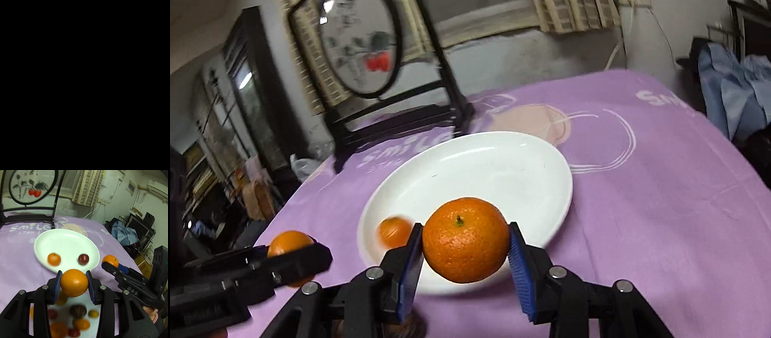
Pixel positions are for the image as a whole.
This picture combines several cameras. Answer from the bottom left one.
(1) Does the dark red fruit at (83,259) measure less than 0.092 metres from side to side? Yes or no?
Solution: yes
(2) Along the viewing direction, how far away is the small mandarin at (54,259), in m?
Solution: 0.223 metres
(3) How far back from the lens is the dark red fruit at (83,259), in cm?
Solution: 25.4 centimetres
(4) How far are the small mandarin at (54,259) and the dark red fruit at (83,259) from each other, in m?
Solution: 0.094 metres
